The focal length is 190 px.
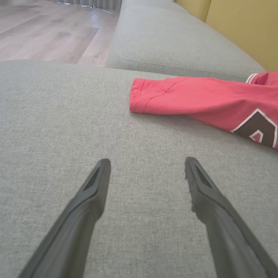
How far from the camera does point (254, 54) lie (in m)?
0.782

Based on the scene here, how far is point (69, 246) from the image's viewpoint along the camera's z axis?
59mm

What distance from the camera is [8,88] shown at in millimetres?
277

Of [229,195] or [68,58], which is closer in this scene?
[229,195]

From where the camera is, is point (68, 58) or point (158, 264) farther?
point (68, 58)

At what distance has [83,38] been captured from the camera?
175.8cm

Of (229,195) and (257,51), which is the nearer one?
(229,195)

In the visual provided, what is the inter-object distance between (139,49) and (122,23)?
1.350 feet

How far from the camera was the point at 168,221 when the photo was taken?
150 mm

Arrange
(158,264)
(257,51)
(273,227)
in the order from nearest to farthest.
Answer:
(158,264) < (273,227) < (257,51)

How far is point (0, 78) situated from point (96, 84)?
152mm

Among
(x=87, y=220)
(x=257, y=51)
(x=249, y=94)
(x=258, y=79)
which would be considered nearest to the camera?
(x=87, y=220)

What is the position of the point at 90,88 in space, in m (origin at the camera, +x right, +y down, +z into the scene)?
(-0.074, -0.078, 0.296)

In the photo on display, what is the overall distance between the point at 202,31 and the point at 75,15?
2.197 meters

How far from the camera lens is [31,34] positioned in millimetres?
1654

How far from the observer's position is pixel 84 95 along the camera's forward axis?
0.276m

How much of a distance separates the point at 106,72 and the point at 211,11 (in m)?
1.308

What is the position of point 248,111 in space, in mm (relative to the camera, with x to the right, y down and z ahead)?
(132, -33, 222)

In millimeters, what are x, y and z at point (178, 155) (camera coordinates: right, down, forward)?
(43, 18, 202)

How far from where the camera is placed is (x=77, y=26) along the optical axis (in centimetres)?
205.7

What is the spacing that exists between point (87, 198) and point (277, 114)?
0.235m

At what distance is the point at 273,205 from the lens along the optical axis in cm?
16.9

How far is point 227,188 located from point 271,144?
96 mm
